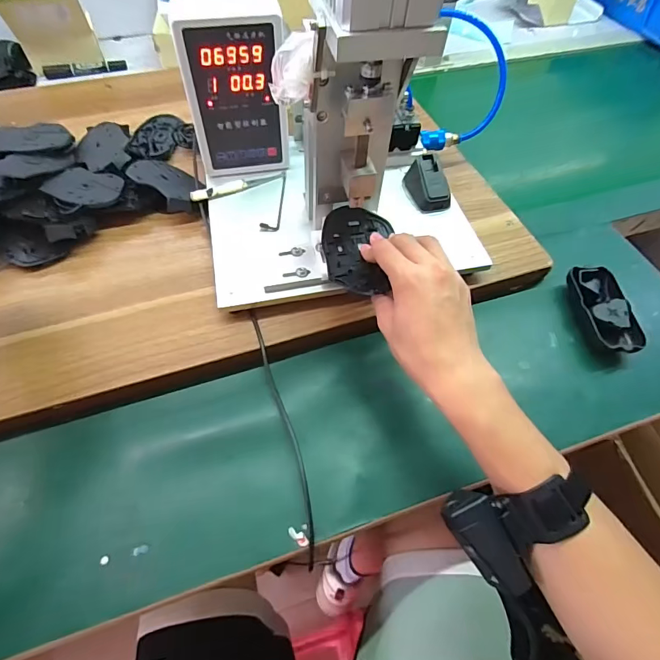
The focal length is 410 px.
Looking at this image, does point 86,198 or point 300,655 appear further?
point 300,655

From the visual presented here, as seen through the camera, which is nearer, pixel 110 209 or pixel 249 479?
pixel 249 479

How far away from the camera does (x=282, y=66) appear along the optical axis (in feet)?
0.999

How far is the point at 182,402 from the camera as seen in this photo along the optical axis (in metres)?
0.424

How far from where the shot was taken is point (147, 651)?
455 mm

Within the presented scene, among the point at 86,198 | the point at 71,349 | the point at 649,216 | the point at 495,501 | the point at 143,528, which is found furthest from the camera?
the point at 649,216

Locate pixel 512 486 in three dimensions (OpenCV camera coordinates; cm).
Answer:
(13.0, 11.1, 30.6)

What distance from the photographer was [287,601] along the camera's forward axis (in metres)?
0.928

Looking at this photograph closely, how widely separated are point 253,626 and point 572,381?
47.3 cm

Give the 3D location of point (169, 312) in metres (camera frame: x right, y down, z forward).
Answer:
(-0.171, -0.020, 0.437)

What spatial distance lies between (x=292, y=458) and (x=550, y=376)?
0.291 meters

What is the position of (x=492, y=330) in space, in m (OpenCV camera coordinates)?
(0.185, -0.001, 0.478)

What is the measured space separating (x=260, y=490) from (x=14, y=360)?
270mm

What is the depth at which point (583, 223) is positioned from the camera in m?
0.586

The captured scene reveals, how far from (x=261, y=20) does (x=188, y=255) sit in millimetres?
253

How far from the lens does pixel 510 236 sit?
1.679 feet

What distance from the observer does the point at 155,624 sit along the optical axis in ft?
1.533

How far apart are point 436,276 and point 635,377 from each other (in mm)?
290

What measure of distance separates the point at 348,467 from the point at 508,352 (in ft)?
0.730

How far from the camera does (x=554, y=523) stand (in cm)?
29.2

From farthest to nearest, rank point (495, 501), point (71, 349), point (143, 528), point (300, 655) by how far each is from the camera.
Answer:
point (300, 655)
point (71, 349)
point (143, 528)
point (495, 501)

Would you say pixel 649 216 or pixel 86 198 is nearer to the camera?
pixel 86 198

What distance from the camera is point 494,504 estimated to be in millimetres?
319
